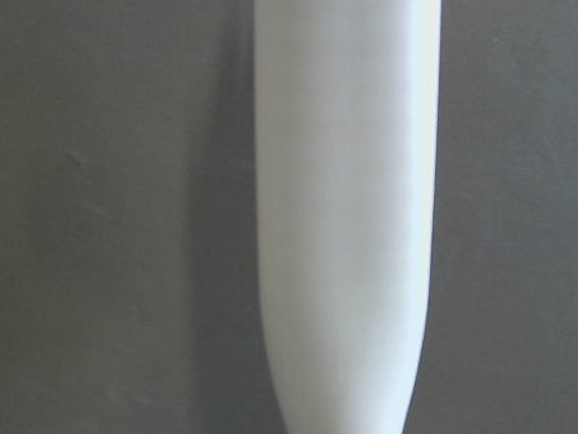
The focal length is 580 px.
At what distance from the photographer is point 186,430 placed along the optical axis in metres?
0.233

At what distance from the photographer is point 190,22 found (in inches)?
8.76

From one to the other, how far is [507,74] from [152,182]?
0.466 feet

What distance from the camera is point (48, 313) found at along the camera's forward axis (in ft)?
0.762

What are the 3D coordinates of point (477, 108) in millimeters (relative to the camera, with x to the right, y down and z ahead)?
(72, -41, 221)

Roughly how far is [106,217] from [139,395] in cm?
7.1

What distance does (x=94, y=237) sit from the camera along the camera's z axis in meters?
0.230

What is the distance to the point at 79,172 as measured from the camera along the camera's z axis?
0.228 metres

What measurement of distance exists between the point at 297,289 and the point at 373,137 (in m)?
0.032

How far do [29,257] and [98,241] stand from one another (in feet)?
0.093

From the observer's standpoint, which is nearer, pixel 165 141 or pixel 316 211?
pixel 316 211

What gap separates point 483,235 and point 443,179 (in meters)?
0.027

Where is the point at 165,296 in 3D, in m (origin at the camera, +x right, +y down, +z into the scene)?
(-0.049, 0.031, 0.230)

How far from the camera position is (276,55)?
112 mm

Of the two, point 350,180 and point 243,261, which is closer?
point 350,180

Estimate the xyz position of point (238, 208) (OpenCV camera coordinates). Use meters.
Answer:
(-0.020, -0.003, 0.227)

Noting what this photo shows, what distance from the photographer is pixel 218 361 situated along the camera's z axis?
231mm

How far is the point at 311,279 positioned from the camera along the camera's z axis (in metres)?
0.111

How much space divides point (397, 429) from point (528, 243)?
12.8cm

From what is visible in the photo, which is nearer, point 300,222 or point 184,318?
point 300,222

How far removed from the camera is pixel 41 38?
0.738 feet
